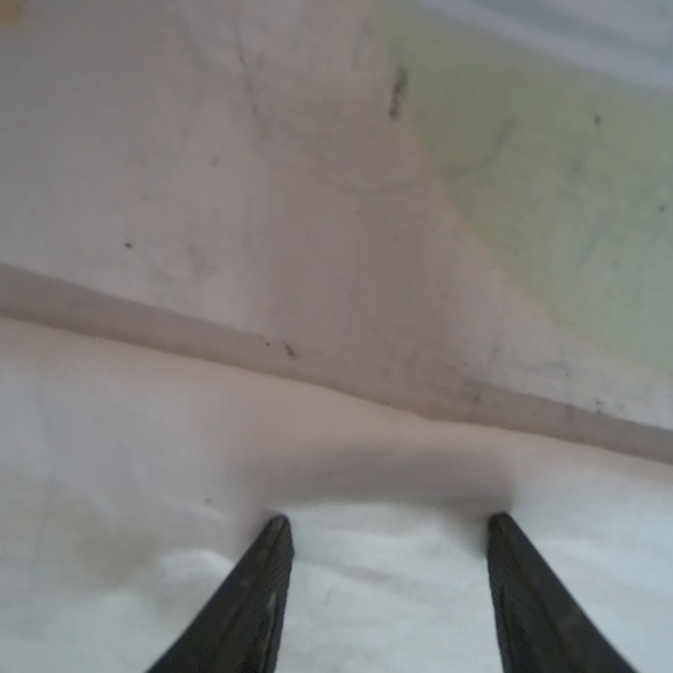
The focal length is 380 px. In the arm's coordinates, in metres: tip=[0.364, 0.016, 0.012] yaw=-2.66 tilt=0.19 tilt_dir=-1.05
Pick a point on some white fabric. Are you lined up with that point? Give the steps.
White fabric: at (155, 440)
Going straight down, the gripper lands at: (388, 539)
Offset right in the picture ~ -0.053 m
Offset up in the picture ~ 0.028 m
Picture right, in the arm's axes = (cos(yaw), sin(yaw)) = (cos(-2.66), sin(-2.66)) = (-0.886, -0.463)
Picture up, in the arm's axes = (-sin(yaw), cos(yaw)) = (0.463, -0.886)
Move = offset right * picture right + offset up * picture up = -0.053 * (-0.886, -0.463) + 0.028 * (0.463, -0.886) = (0.060, 0.000) m
Goal = tip + move = (0.364, 0.016) + (0.060, 0.000) = (0.424, 0.016) m
Length of the move = sqrt(0.060**2 + 0.000**2) = 0.060 m
Lined up (within 0.02 m)? 0.060 >= 0.02, so no
